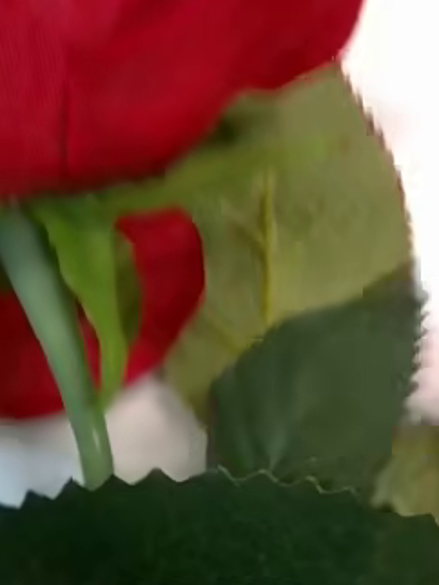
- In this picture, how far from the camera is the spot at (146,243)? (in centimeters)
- about 11.6 cm
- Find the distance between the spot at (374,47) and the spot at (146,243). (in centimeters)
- about 4.9 cm
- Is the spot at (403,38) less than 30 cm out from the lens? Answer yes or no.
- yes
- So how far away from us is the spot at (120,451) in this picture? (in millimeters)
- about 120 mm
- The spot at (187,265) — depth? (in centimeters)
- about 12.0 cm
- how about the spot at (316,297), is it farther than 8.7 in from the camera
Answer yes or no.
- no
